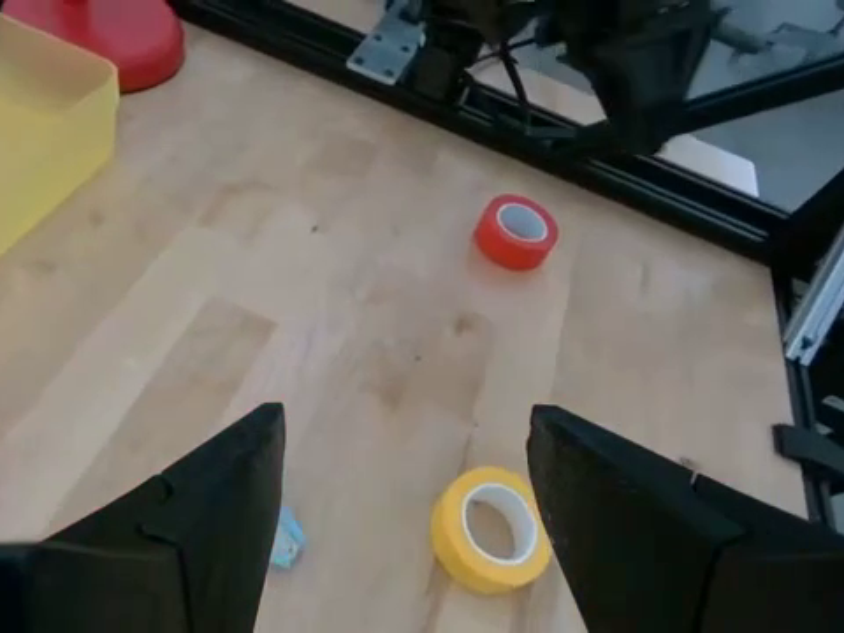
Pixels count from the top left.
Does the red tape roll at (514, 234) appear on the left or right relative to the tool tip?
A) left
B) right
B
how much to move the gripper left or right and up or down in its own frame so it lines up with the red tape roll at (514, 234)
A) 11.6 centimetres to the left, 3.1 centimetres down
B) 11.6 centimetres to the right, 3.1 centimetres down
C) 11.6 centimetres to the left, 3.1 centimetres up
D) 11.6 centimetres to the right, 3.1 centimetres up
B
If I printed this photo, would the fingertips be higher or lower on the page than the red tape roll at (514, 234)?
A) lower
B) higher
A
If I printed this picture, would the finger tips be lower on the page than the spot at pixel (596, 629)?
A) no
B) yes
A
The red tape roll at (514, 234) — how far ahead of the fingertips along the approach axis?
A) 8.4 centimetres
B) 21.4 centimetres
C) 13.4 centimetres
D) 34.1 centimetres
D
